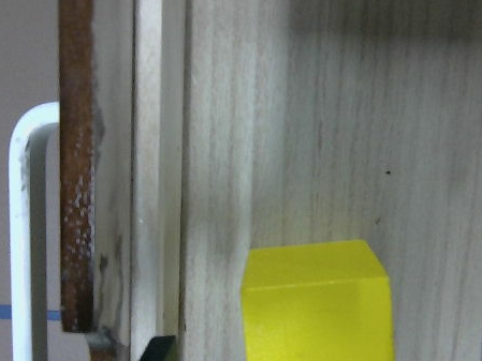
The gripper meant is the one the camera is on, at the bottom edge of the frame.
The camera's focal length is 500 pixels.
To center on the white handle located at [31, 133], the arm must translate left.
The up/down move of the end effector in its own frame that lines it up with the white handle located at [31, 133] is 6.7cm up.
